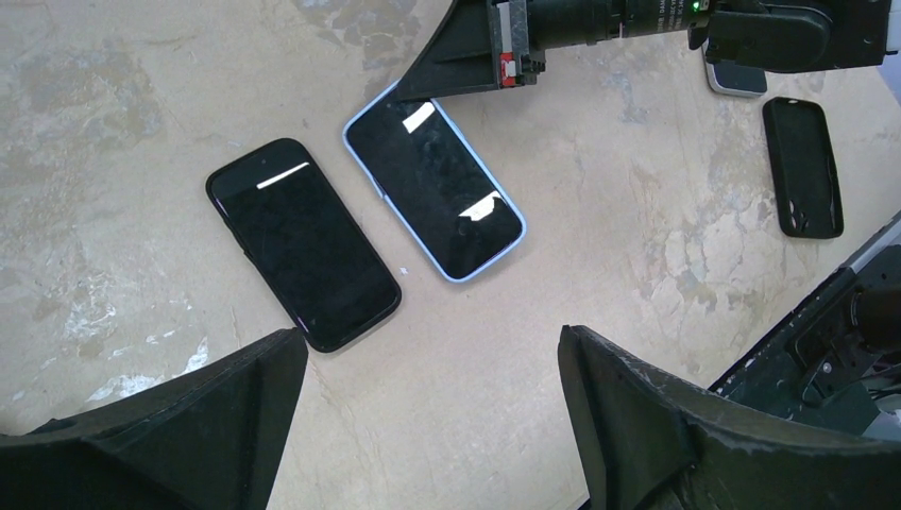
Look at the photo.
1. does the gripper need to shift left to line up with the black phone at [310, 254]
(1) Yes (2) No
1
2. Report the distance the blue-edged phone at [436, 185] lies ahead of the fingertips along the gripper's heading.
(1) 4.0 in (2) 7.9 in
2
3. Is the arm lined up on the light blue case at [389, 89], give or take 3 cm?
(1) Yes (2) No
2
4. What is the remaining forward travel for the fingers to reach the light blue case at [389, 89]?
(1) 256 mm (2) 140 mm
1
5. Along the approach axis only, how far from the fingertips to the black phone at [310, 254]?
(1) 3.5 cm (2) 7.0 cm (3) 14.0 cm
3
